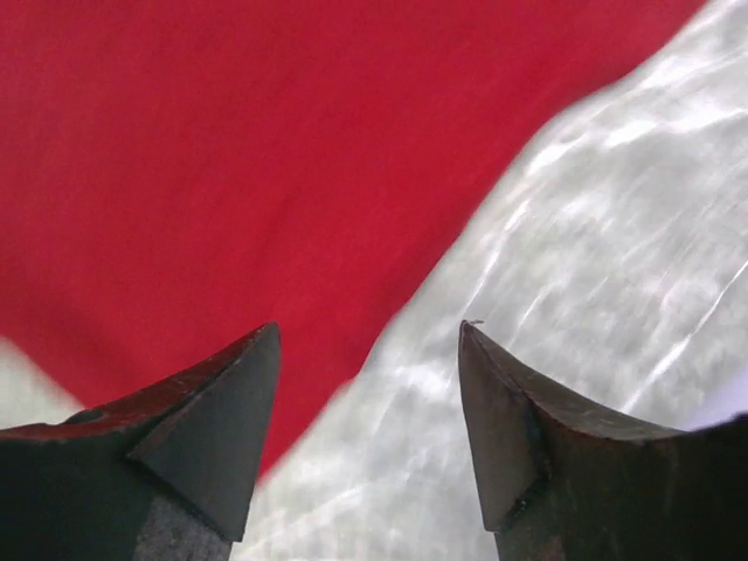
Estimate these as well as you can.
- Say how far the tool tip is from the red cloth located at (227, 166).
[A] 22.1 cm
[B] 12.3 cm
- B
